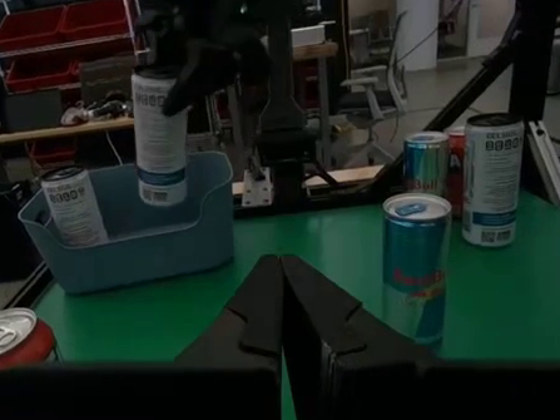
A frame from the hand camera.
Estimate the physical length of the white can located at x=494, y=131 from the picture.
Looks like 16 centimetres.
